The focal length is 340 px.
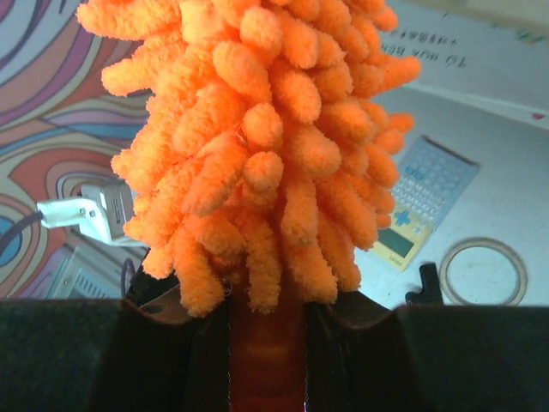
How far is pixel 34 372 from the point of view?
0.100 feet

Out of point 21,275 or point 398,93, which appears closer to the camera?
point 398,93

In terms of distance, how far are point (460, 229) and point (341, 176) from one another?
40.5 cm

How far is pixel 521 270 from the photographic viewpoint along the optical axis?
0.40 metres

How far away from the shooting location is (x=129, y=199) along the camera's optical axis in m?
0.27

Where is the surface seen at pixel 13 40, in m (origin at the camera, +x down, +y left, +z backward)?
(-0.213, 0.328, -0.425)

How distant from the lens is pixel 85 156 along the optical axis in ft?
1.92

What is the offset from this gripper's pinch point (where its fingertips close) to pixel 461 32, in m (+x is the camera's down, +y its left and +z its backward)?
(-0.190, -0.185, -0.178)

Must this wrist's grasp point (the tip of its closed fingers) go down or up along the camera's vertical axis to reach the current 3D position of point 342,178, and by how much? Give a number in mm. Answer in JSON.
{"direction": "up", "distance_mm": 26}

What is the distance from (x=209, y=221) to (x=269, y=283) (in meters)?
0.02

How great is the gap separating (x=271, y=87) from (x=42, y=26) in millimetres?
518

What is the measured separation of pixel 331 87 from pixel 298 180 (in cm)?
2.5

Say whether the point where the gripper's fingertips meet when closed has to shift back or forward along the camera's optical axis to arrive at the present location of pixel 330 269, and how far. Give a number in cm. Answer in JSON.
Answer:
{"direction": "back", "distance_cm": 6.1}

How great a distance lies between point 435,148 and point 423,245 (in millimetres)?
127

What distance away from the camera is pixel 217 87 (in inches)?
3.08

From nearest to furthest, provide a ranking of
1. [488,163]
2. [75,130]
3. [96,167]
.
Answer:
[488,163], [75,130], [96,167]

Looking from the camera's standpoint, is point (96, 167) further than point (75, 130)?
Yes

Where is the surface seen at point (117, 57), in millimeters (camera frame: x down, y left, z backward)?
(-251, 257, -554)

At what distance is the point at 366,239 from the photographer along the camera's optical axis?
0.09m

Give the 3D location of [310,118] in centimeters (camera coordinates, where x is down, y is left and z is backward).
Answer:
(-2.2, -0.9, -8.1)

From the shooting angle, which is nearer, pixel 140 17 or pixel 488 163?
pixel 140 17

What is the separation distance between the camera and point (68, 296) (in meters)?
0.60

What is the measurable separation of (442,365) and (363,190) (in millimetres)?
72

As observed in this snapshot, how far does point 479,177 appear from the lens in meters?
0.43

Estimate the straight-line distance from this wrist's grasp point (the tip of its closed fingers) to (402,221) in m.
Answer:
0.34

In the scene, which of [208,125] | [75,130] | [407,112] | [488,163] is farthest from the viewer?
[75,130]

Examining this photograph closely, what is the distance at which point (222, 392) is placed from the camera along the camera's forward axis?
0.08m
